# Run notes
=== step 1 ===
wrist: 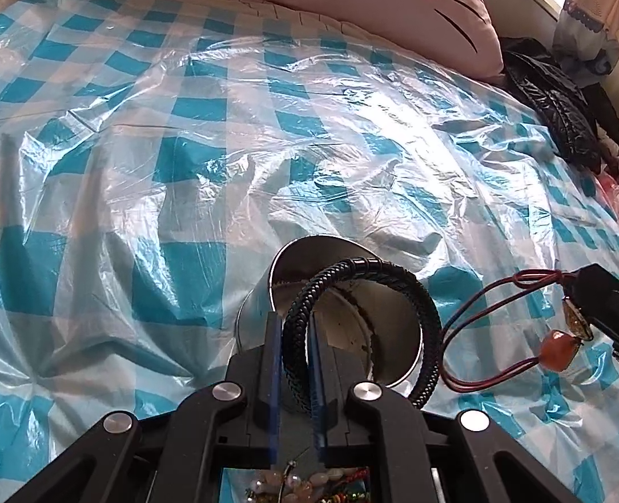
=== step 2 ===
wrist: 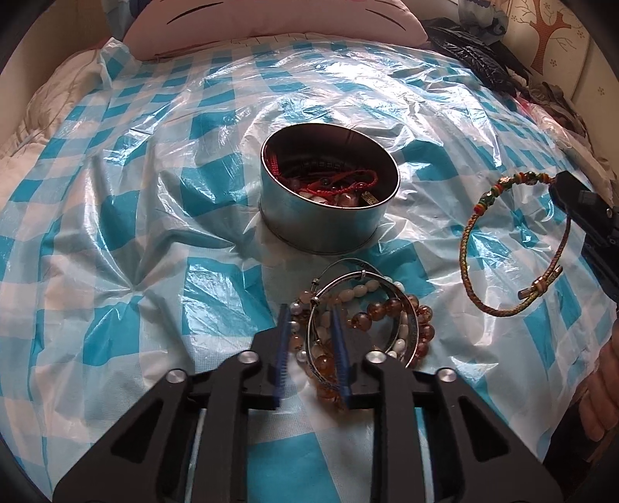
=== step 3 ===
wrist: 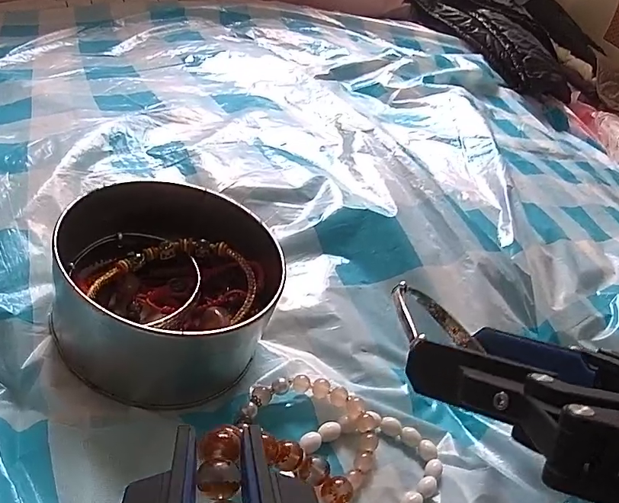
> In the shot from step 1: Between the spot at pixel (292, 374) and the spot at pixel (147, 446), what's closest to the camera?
the spot at pixel (147, 446)
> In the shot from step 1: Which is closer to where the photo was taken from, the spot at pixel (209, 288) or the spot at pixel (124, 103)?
the spot at pixel (209, 288)
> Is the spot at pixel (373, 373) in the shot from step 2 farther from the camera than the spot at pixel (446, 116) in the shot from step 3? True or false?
false
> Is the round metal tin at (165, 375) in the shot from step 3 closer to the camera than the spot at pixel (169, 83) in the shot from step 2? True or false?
true
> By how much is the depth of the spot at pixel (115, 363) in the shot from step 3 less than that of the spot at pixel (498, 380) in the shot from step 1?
8.5 centimeters
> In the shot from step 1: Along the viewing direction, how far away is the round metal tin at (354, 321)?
21.7 centimeters
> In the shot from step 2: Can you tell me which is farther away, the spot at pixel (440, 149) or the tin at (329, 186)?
the spot at pixel (440, 149)
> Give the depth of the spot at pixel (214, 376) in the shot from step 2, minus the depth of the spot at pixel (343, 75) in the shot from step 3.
-56.7 centimeters
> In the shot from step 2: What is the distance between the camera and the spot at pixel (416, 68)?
44.9 centimeters
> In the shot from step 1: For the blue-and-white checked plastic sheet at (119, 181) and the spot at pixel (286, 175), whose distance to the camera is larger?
the spot at pixel (286, 175)
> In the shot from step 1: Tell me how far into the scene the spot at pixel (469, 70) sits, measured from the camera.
78.1 centimeters
